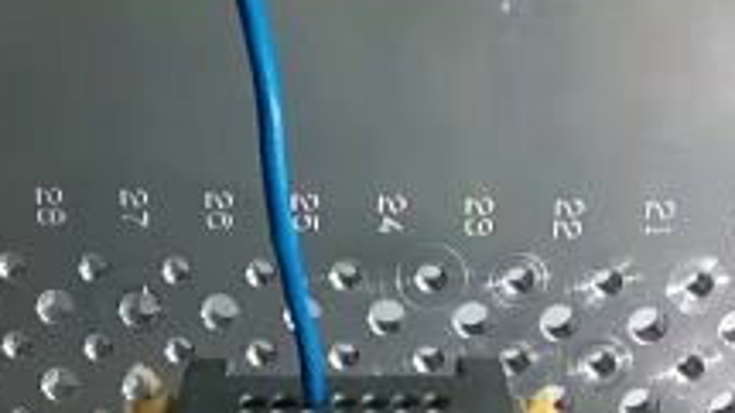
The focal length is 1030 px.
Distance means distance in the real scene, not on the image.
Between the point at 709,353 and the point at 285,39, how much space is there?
0.397 feet

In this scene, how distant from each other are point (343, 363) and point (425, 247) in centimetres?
3.5

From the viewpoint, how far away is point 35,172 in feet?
0.78

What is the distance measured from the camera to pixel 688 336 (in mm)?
240

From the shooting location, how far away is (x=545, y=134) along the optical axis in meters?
0.23

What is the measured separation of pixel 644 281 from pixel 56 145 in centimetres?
13.8

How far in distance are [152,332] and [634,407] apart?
117 millimetres

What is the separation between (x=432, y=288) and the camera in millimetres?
240

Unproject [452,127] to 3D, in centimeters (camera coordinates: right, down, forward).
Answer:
(1.9, -1.7, 23.2)

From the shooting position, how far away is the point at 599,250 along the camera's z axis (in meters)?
0.24

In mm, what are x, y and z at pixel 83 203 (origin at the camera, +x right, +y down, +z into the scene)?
(-66, -1, 238)

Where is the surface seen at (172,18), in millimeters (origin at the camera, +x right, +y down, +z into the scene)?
(-43, -41, 229)

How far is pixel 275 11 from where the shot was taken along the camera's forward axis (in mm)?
228

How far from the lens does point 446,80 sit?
0.23m

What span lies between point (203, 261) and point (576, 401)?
0.09 m

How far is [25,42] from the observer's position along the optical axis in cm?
23.1

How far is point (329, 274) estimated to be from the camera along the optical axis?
0.24m

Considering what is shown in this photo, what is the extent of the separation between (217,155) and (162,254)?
0.03 metres
